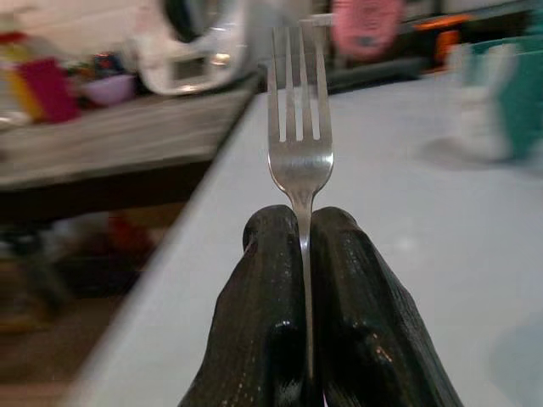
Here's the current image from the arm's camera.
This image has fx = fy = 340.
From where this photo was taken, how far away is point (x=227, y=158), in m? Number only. 0.430
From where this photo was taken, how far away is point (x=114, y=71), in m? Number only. 1.096
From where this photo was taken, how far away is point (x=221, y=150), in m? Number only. 0.512
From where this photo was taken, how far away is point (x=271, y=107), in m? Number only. 0.136
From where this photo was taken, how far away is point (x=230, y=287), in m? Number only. 0.068
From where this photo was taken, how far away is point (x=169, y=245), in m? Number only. 0.270
